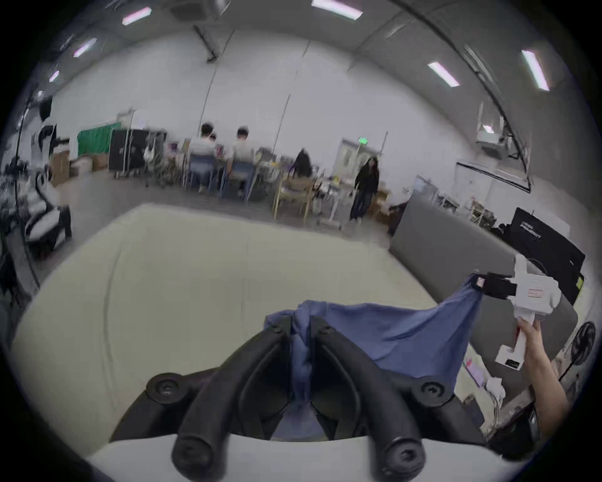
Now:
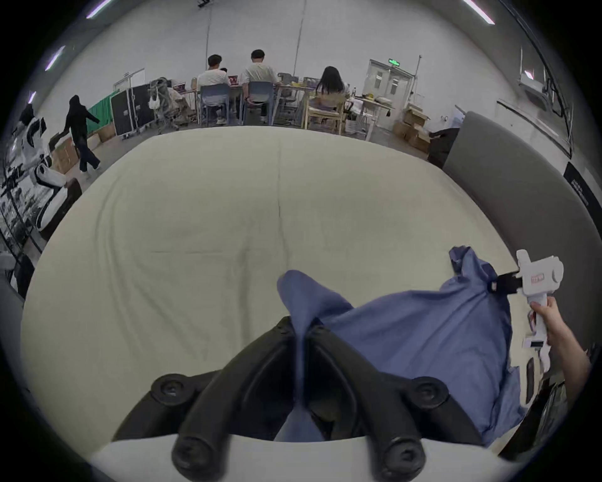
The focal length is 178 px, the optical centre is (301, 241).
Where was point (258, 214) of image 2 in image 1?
[229, 304]
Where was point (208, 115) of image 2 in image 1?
[192, 180]
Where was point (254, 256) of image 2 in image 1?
[226, 331]
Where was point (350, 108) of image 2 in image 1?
[319, 187]
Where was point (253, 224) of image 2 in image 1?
[226, 310]
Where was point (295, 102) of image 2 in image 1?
[270, 179]
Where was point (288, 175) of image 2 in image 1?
[250, 275]
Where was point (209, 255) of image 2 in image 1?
[199, 327]
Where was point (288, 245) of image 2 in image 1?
[246, 326]
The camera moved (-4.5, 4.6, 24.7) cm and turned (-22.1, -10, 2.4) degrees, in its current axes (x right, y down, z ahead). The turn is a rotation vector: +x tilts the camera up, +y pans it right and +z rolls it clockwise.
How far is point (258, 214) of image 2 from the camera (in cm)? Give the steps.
Same point in image 1: (229, 304)
Lens distortion: too large to triangulate
Estimated depth ≈ 35.1 cm
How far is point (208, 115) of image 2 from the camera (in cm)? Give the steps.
Same point in image 1: (192, 180)
Lens distortion: too large to triangulate
Estimated depth ≈ 249.3 cm
